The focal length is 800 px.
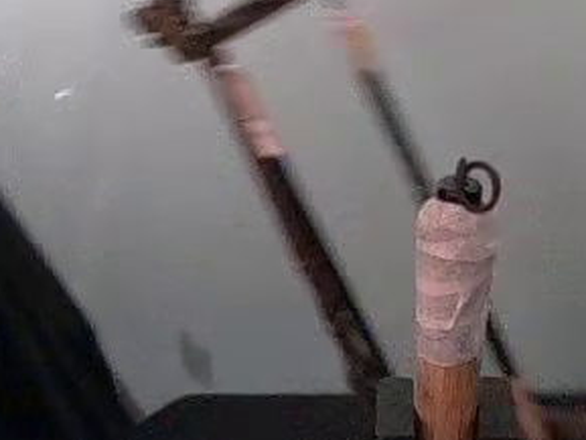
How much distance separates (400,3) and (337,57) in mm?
76

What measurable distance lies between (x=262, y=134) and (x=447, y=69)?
0.170 metres

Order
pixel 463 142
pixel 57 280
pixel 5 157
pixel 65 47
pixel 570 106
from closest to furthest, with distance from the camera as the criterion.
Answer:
pixel 570 106 → pixel 463 142 → pixel 65 47 → pixel 5 157 → pixel 57 280

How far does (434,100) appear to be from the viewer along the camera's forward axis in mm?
527

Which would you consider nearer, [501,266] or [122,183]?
[501,266]

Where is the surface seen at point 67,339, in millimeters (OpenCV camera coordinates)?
(-277, 148, 1068)

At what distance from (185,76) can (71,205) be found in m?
0.320

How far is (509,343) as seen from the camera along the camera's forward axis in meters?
0.595

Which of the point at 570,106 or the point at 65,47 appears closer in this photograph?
the point at 570,106

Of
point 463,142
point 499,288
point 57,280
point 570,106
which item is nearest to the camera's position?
point 570,106

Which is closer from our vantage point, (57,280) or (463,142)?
(463,142)

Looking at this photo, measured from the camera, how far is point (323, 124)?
611 millimetres

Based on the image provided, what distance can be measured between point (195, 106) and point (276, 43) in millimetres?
130

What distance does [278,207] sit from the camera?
1.386ft

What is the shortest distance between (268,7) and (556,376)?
1.205 ft

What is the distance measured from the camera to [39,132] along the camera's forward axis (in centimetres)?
91.7

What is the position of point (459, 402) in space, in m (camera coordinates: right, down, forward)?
(0.030, 0.033, 0.143)

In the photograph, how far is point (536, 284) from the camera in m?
0.549

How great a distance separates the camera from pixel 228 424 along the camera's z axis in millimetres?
847

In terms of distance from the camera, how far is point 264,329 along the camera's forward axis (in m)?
0.811

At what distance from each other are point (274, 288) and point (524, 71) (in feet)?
1.207

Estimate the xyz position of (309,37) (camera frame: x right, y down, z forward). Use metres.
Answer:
(0.012, -0.133, 0.575)

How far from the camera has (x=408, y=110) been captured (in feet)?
1.794
